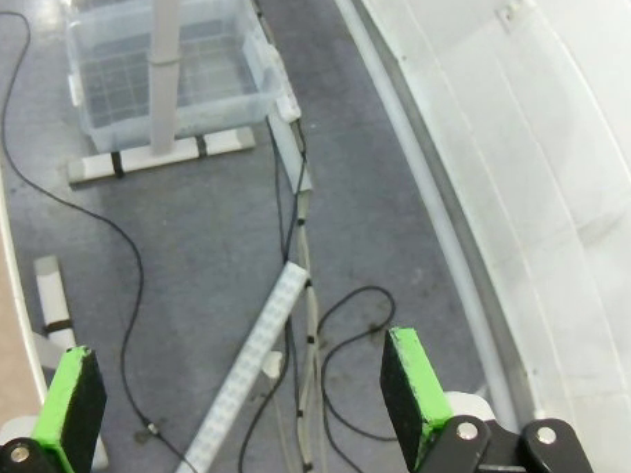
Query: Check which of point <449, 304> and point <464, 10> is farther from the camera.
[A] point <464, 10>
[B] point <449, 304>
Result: B
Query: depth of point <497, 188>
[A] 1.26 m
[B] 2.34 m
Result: A
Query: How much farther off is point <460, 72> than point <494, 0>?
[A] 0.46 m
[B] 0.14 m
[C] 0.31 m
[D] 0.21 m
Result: D
